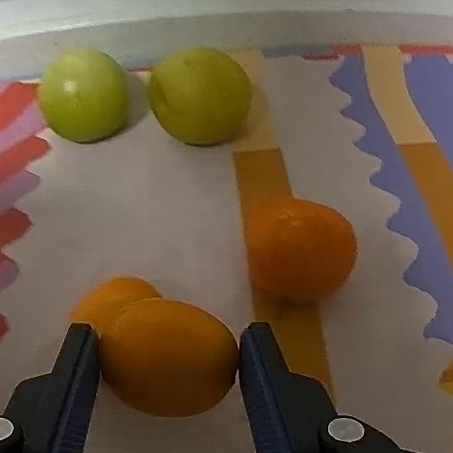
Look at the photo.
<question>Tell me the width of the smaller orange at (302, 247) in the real world. I need it in centimetres.</question>
<answer>~3.8 cm</answer>
<question>For this image, determine the depth of the smaller orange at (302, 247). I need it in centimetres.</question>
<answer>~16.1 cm</answer>
